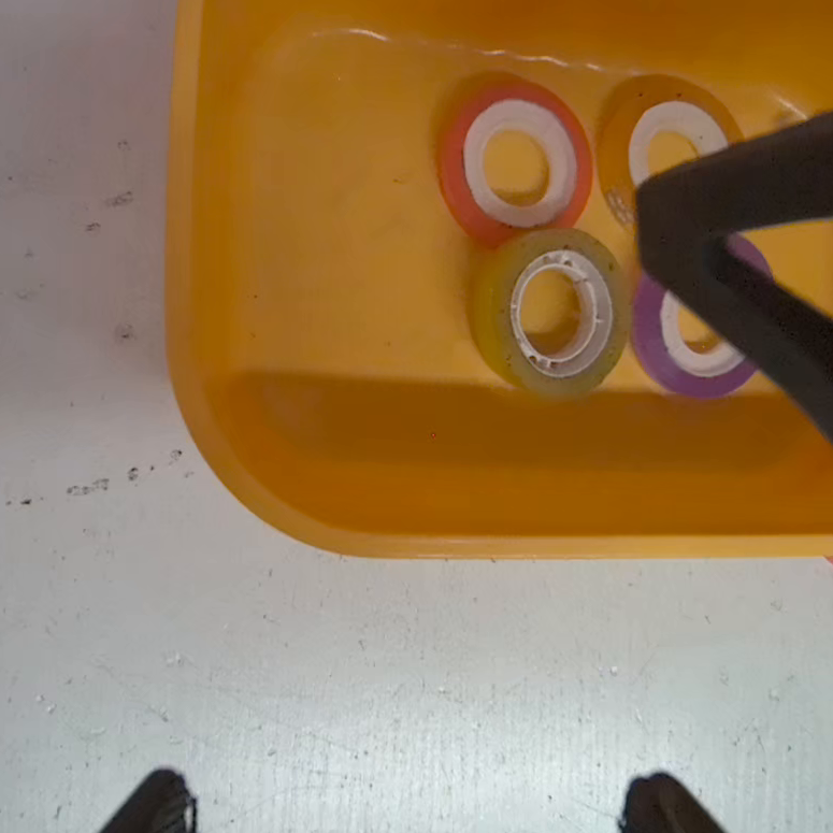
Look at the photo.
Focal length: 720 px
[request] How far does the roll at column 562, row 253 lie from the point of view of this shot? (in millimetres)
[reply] 227mm
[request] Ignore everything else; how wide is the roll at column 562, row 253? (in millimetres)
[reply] 47mm
